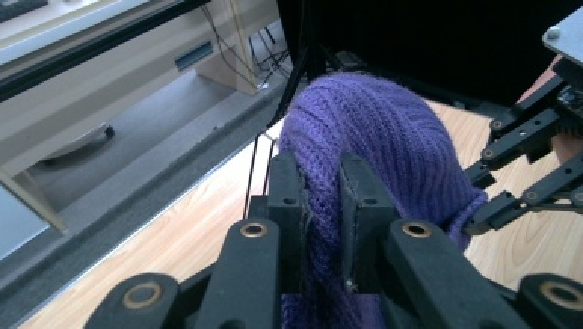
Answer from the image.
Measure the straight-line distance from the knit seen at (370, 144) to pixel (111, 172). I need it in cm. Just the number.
171.6

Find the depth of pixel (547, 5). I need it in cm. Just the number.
111.0

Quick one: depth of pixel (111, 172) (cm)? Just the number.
157.7

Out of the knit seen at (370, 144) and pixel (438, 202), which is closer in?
knit seen at (370, 144)

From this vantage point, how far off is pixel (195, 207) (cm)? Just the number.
55.4

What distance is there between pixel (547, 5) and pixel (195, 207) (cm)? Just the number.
131.4

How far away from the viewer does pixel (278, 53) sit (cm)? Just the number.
218.6

